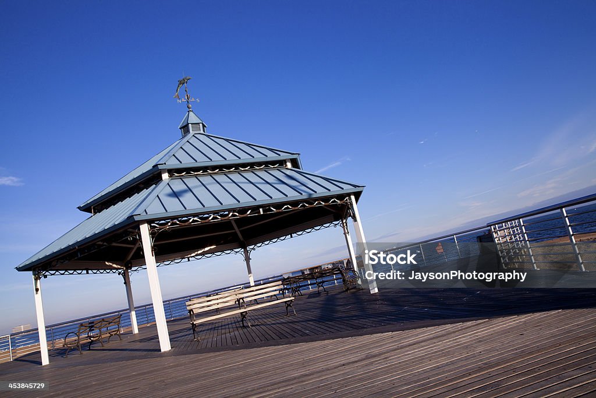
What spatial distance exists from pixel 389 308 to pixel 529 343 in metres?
3.79

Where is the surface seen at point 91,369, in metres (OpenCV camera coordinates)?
(-4.43, 3.65, 7.60)

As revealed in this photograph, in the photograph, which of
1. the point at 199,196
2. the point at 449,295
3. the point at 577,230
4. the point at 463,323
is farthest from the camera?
the point at 577,230

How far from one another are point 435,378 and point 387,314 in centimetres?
351

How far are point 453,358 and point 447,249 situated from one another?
399 inches

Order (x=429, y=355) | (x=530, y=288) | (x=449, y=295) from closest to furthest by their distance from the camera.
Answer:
1. (x=429, y=355)
2. (x=530, y=288)
3. (x=449, y=295)

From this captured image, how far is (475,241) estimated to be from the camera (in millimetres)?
12148

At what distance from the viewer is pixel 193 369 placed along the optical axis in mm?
5559

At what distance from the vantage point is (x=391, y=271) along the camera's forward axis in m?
12.6

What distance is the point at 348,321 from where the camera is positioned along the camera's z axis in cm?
679

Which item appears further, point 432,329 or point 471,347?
point 432,329

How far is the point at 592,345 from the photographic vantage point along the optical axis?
3.31 meters

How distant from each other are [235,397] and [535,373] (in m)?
2.88

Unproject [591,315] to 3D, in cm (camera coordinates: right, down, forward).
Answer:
(337, 134, 408)

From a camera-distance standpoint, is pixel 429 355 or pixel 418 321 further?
pixel 418 321

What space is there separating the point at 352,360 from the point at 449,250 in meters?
9.94

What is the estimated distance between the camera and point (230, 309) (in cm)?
1617

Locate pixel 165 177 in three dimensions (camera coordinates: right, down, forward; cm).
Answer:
(-410, -66, 1095)

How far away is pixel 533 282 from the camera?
7230 millimetres

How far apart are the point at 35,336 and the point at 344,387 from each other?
1592cm

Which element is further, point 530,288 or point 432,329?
point 530,288

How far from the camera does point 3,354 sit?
47.2ft

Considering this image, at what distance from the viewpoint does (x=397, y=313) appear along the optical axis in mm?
6660
